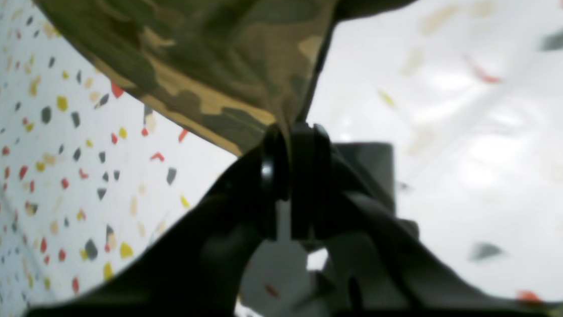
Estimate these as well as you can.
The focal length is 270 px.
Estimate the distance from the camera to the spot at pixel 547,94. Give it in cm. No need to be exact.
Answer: 9
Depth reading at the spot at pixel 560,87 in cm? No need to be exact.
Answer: 9
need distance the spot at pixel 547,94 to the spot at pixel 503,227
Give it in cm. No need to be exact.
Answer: 5
